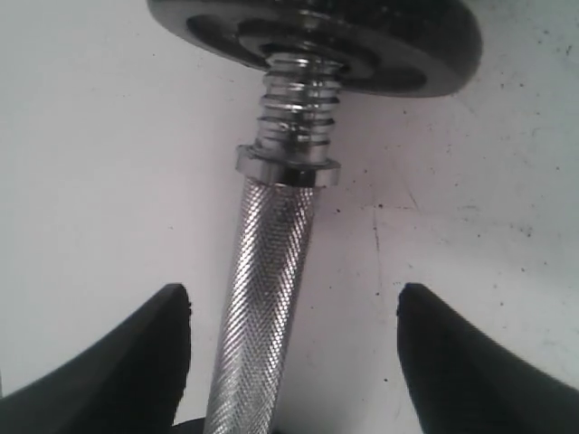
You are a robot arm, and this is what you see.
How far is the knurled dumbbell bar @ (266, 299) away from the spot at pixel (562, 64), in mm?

Around 113 mm, point to point.

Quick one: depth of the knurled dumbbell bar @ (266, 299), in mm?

It's roughly 130 mm from the lens.

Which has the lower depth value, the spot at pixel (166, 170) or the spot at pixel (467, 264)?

The spot at pixel (467, 264) sits closer.

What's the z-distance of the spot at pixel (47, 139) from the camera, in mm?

Its depth is about 297 mm.

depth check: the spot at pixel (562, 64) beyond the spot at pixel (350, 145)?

no

